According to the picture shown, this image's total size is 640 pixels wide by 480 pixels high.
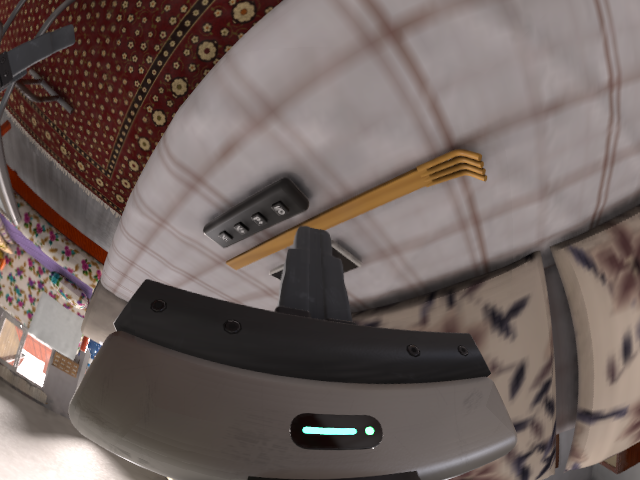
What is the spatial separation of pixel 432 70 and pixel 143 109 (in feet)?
2.972

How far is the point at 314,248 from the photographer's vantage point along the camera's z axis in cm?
12.6

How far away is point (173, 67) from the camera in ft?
1.702

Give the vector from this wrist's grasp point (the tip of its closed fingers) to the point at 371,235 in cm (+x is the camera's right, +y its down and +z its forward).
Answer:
(7.8, -0.7, 18.9)

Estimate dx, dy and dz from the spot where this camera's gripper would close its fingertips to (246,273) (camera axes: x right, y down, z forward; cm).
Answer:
(-13.6, 6.4, 30.4)

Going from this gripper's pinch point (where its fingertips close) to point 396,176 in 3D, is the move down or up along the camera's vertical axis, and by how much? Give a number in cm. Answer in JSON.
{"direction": "up", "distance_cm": 7.2}

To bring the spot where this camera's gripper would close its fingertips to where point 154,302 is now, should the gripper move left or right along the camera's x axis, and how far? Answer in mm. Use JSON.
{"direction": "left", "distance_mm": 37}

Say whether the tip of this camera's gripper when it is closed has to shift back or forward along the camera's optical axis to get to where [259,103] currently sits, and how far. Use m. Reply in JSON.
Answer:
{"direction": "forward", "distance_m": 0.051}

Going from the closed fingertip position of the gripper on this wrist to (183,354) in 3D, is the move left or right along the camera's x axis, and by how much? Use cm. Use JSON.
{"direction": "left", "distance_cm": 2.4}

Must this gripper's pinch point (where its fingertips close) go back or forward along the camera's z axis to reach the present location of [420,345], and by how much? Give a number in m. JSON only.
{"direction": "back", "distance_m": 0.087}

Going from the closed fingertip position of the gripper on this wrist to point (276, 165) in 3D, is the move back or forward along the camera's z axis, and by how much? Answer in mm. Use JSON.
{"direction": "forward", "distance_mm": 110}

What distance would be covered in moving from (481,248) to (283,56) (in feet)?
1.255

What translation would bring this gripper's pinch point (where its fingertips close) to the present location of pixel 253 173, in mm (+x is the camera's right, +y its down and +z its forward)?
(-72, -79, 120)

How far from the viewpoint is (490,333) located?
1.021 feet

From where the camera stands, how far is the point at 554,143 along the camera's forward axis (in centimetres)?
18.0

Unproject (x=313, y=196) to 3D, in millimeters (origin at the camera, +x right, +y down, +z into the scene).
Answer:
(-8, -52, 291)

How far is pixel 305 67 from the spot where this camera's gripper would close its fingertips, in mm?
152

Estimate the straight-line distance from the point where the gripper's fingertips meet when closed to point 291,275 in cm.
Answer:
5.4

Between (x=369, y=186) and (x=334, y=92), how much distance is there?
0.386ft

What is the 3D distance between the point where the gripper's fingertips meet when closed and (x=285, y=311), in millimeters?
78
